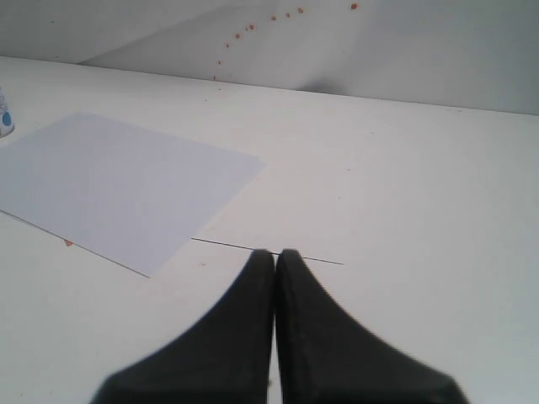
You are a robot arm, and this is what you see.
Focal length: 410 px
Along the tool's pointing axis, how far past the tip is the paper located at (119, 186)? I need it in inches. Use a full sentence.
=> The forward offset of the paper located at (119, 186) from the gripper's fingertips along the approach axis is 13 in.
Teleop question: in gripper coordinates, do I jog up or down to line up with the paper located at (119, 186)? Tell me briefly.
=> The gripper should go down.
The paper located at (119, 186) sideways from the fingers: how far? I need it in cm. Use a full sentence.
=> Laterally, the paper located at (119, 186) lies away from the gripper tips by 16 cm to the left.
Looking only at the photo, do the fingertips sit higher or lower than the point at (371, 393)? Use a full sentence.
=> The fingertips are higher in the photo.
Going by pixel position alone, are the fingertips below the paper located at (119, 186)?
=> Yes.
